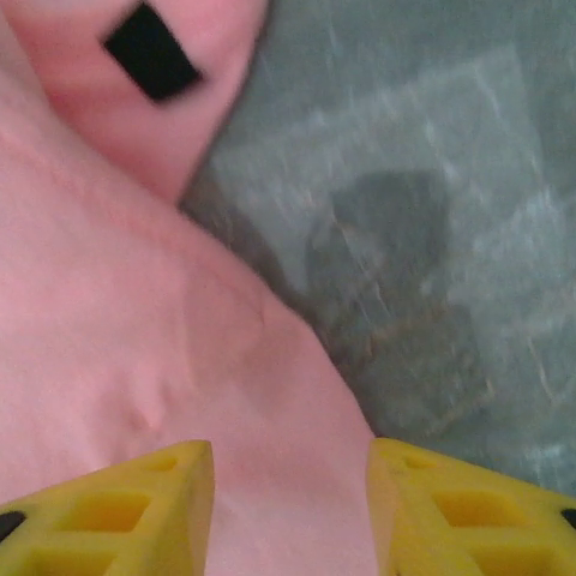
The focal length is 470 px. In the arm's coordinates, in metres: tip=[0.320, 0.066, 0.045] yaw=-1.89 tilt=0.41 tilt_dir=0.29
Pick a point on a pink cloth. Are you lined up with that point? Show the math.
Pink cloth: pixel (82, 335)
Going straight down, the gripper lands at: (318, 403)
Gap right in the image ≈ -0.060 m
Gap up in the image ≈ 0.018 m
Image right, in the arm's axes = (cos(yaw), sin(yaw)) = (cos(-1.89), sin(-1.89)) = (-0.314, -0.949)
Image up, in the arm's axes = (-sin(yaw), cos(yaw)) = (0.949, -0.314)
Move = gap right * image right + gap up * image up = -0.060 * (-0.314, -0.949) + 0.018 * (0.949, -0.314) = (0.036, 0.051) m
Goal = tip + move = (0.320, 0.066) + (0.036, 0.051) = (0.356, 0.117) m
Length of the move = sqrt(0.036^2 + 0.051^2) = 0.062 m
Lined up (within 0.02 m)? 0.062 >= 0.02, so no
